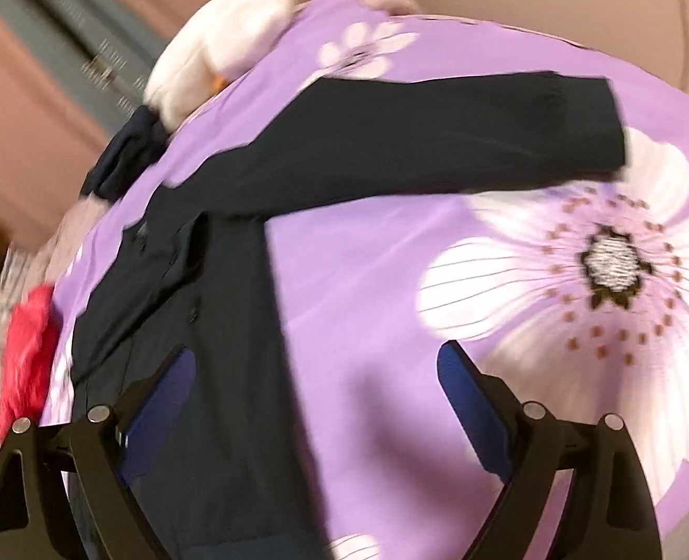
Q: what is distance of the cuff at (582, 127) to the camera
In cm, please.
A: Depth: 15.6 cm.
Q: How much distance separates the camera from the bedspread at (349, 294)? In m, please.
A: 0.227 m, roughly.
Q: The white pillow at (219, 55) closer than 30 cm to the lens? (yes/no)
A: no
